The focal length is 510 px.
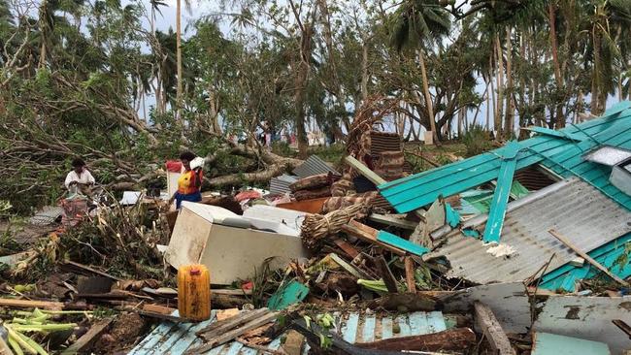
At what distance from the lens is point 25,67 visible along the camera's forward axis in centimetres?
1642

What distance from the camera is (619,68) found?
26.9 meters

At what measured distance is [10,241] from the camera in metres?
7.11

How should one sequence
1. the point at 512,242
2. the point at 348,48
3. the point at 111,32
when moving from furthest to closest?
the point at 348,48, the point at 111,32, the point at 512,242

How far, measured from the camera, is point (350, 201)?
6.55 m

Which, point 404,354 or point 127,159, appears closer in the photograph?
point 404,354

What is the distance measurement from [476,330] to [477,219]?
6.54 ft

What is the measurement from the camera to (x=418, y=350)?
3150 millimetres

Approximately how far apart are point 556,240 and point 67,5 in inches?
701

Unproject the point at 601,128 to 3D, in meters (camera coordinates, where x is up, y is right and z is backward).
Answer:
(0.63, 3.70, -6.60)

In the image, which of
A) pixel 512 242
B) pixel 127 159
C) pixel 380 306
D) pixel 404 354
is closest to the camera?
pixel 404 354

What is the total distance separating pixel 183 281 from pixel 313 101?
20.8 metres

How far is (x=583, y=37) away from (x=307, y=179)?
2040 cm

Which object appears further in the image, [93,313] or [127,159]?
[127,159]

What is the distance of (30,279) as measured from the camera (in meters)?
5.65

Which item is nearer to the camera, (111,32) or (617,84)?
(111,32)

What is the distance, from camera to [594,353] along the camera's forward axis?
11.1 feet

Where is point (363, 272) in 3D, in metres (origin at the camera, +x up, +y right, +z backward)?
(-0.94, 0.48, -5.09)

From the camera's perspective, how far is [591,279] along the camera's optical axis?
4770 millimetres

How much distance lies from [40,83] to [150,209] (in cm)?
589

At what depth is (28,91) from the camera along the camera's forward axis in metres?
11.5

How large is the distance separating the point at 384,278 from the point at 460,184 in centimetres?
226

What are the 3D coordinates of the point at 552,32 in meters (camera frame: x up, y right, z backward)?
(4.76, 7.79, -16.73)
